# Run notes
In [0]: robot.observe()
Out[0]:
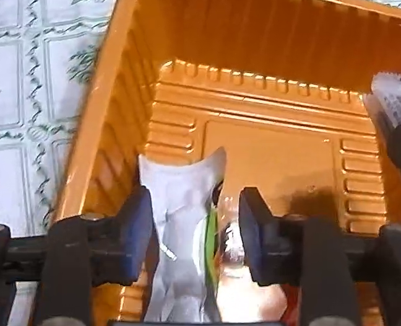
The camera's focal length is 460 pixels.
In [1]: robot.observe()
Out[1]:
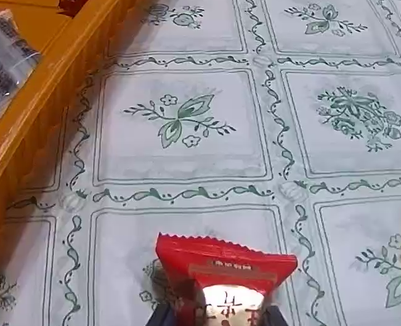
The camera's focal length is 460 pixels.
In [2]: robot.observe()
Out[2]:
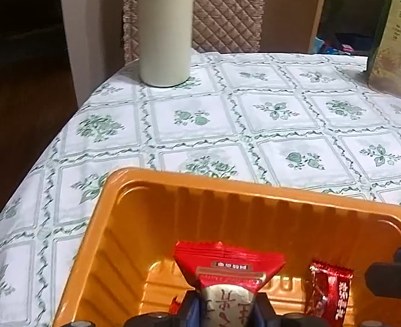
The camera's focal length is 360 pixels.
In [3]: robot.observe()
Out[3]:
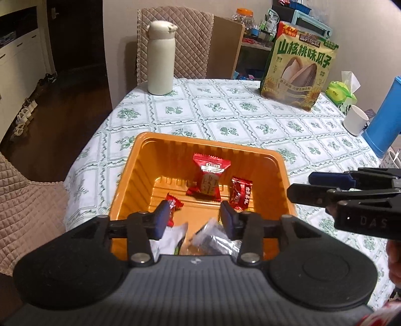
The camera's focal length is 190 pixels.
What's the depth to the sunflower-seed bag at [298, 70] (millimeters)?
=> 422
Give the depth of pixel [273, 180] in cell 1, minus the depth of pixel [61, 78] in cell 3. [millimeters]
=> -1791
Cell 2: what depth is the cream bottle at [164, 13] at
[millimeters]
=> 384
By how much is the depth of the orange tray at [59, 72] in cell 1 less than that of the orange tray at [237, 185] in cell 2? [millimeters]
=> 65
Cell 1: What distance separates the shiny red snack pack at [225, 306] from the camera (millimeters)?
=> 137
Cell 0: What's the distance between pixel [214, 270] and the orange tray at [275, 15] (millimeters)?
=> 165
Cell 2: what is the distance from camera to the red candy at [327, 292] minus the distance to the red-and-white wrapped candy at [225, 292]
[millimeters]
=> 89
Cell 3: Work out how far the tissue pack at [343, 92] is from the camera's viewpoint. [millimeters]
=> 581
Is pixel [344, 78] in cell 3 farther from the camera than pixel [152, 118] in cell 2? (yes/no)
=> Yes.
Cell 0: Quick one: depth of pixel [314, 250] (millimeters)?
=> 91
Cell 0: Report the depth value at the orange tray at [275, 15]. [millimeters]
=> 284
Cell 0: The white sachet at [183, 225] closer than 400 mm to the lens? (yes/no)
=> Yes.
